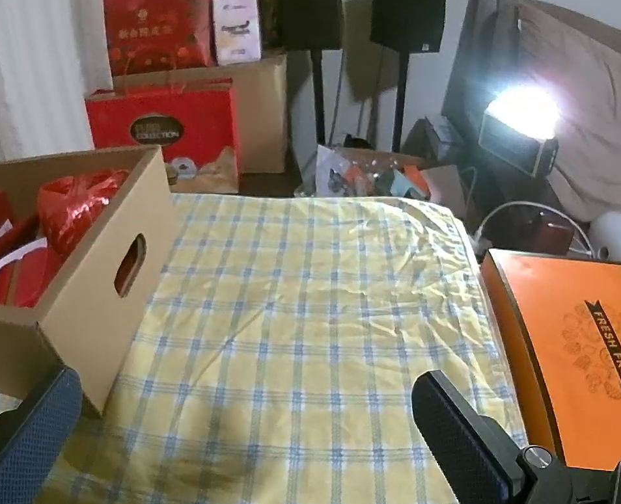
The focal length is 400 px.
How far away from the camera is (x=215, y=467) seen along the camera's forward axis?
0.237 m

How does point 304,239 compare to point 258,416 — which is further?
point 304,239

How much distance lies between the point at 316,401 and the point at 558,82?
941 mm

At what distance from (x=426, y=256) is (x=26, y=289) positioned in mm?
381

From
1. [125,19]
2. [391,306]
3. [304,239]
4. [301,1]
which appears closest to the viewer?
[391,306]

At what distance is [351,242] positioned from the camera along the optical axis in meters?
0.441

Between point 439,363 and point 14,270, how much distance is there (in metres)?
0.356

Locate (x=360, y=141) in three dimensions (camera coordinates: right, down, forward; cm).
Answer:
(15.1, -31.7, 112.2)

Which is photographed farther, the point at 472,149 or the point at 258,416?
the point at 472,149

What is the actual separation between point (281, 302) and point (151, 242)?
135 mm

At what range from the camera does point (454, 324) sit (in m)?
0.351

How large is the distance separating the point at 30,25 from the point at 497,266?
0.717 meters

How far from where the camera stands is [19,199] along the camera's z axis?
1.288ft

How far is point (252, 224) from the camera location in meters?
0.462

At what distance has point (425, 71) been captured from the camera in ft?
3.632

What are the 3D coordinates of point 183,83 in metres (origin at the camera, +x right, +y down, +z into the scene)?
(-0.251, -0.349, 0.741)

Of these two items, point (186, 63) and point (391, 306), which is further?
point (186, 63)

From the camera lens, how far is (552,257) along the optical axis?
423 millimetres

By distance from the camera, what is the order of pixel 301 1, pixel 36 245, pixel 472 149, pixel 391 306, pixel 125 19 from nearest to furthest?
pixel 36 245
pixel 391 306
pixel 125 19
pixel 301 1
pixel 472 149

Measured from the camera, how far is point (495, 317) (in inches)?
14.26

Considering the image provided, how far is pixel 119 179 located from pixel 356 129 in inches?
39.97

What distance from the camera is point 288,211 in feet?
1.594

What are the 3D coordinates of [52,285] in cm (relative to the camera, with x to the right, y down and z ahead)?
(-15.9, 2.2, 21.1)
